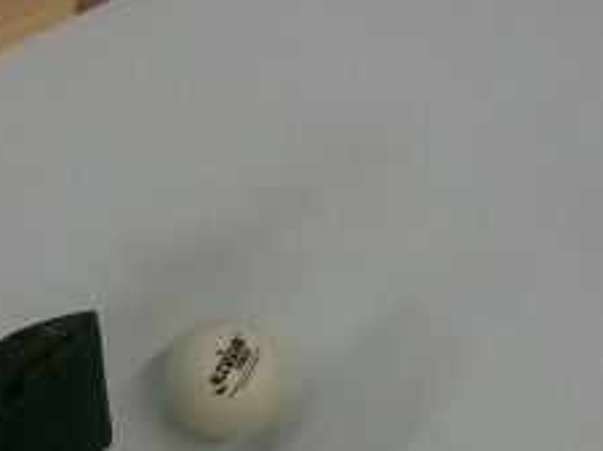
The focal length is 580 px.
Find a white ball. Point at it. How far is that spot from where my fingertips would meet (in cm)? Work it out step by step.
Where the fingertips would meet: at (382, 353), depth ≈ 11.4 cm
White ball: at (225, 374), depth ≈ 17.6 cm
Forward = object depth - fingertip depth = 17.6 - 11.4 = 6.2 cm
Right of the fingertips ≈ -4.2 cm
Down from the fingertips ≈ 1.1 cm
Total distance = sqrt(forward^2 + right^2 + down^2) = sqrt(6.2^2 + (-4.2)^2 + 1.1^2) = 7.6 cm
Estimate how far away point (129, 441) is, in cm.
19.8
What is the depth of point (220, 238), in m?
0.240
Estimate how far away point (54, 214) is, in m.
0.230
